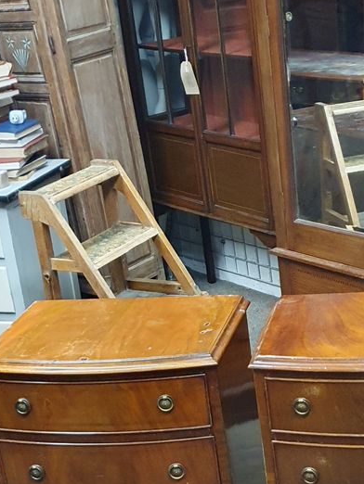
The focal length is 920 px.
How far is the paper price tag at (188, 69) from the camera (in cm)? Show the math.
Endpoints: (183, 48), (197, 96)
Physical size ~ 19.5 cm
Size in the image = sqrt((197 - 183)**2 + (96 - 48)**2) = 50 px
Depth = focal length * physical size / size in the image = 920 * 19.5 / 50 = 358.8 cm
